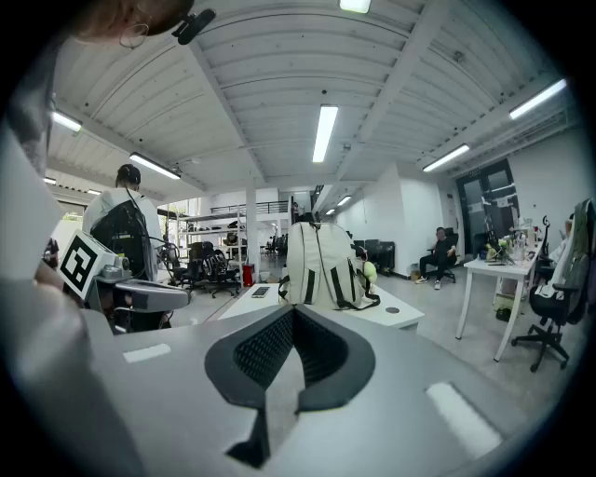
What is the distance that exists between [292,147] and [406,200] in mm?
2791

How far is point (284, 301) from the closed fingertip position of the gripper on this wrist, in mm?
594

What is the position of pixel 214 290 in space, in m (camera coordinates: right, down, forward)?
(-1.804, 1.169, 2.719)

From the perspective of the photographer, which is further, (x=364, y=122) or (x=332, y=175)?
(x=332, y=175)

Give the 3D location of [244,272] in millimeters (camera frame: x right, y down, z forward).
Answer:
(-1231, 834, 3136)

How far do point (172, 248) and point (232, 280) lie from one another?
1.545 metres

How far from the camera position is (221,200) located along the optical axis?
14.163 feet

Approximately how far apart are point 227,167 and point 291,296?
3296 millimetres

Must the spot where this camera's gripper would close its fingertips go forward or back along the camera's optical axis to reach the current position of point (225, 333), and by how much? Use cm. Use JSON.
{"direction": "back", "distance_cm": 5.0}

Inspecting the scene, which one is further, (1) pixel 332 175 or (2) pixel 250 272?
(1) pixel 332 175

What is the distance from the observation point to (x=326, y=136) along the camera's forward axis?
63.82 inches

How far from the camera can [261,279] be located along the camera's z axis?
333.0 cm

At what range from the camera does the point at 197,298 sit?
2310 mm

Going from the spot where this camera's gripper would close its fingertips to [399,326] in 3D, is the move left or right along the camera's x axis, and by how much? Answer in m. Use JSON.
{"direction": "right", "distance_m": 0.354}

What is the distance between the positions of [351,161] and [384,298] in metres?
2.905

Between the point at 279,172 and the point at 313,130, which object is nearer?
the point at 313,130

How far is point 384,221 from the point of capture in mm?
3440

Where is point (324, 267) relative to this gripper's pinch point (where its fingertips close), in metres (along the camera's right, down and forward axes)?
(0.121, 0.072, 0.450)

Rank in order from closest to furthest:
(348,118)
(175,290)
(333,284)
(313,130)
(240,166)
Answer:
(175,290)
(333,284)
(348,118)
(313,130)
(240,166)

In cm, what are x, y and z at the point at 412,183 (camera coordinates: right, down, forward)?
(281.9, -132.3, 271.8)

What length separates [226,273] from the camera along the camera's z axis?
2735mm

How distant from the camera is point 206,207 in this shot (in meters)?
4.273

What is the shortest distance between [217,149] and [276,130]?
116.1 cm

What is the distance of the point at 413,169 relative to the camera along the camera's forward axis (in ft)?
8.939

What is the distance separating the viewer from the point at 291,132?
2019 mm

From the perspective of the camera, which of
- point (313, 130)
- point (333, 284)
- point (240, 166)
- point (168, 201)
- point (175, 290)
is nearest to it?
point (175, 290)

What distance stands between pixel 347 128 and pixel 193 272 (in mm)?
3933
